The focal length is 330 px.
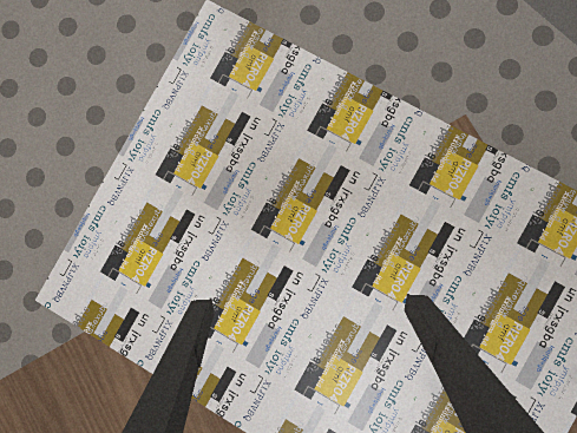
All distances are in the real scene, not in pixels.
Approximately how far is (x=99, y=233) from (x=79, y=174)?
39 mm

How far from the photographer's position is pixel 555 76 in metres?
0.19

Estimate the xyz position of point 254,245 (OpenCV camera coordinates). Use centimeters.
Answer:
(-2.0, 1.7, 19.0)

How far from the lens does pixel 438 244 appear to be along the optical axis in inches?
7.27

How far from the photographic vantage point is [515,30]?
7.43 inches

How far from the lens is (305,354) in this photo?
18.5 centimetres

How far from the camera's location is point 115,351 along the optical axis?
0.19m

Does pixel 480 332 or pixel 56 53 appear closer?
pixel 480 332

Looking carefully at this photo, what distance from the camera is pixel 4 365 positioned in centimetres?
19.4

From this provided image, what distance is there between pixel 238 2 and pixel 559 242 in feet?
0.76

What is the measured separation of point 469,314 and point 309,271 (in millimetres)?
91

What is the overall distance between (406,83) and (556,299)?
14.6 cm

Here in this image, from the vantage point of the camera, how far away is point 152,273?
192 mm

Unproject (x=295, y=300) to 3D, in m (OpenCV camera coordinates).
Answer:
(0.004, 0.048, 0.187)

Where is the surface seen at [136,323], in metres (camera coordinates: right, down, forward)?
(-0.090, 0.063, 0.191)

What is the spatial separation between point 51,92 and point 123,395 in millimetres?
189

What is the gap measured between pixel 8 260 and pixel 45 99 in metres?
0.10

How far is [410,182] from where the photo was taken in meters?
0.19

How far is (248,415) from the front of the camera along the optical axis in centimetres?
18.5
